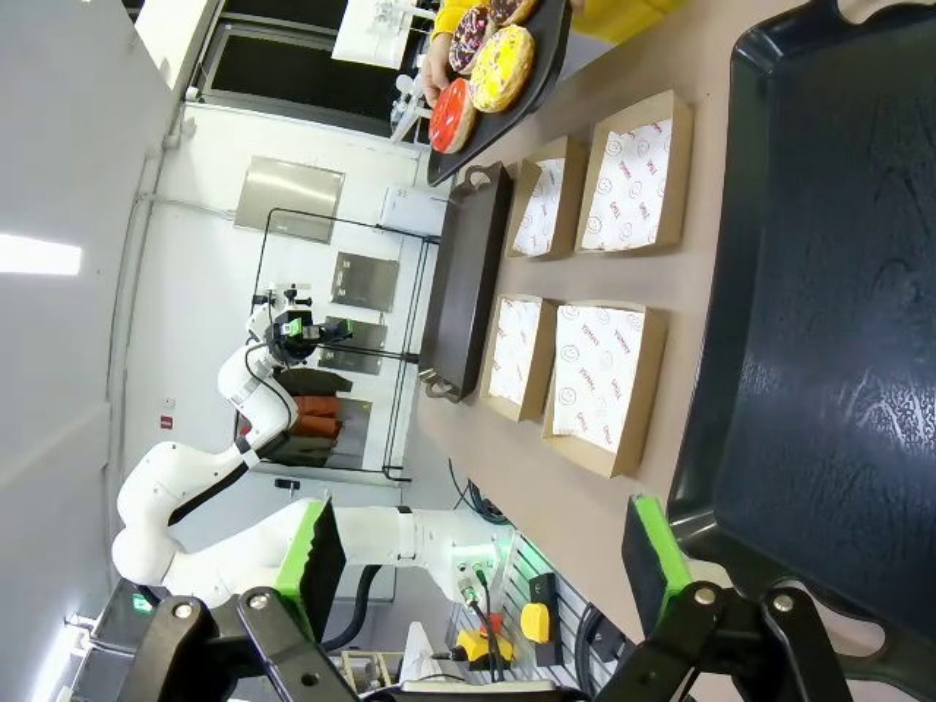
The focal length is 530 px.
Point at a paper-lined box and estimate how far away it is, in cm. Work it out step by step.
Pixel: (521, 342)
Opposite edges: (509, 418), (529, 295)
Apparent span = √((529 − 509)² + (418 − 295)²) = 125 px
Actual span ≈ 15.1 cm
Depth = focal length × actual span ÷ apparent span = 530 × 15.1 ÷ 125 = 64.0 cm
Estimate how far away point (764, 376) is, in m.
0.311
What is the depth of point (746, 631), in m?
0.084
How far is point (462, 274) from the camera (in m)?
0.946
